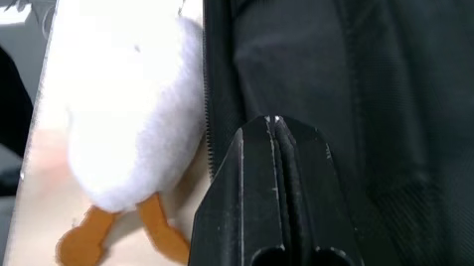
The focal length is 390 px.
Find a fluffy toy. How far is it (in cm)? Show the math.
Pixel: (131, 152)
Edges: (69, 141), (194, 152)
Apparent span = sqrt((194 - 69)**2 + (152 - 141)**2) = 125 px
Actual span ~ 4.8 cm
Depth = focal length * actual span / apparent span = 390 * 4.8 / 125 = 15.0 cm
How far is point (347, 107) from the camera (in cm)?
11.9
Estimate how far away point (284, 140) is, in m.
0.08
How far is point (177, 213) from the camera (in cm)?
15.4
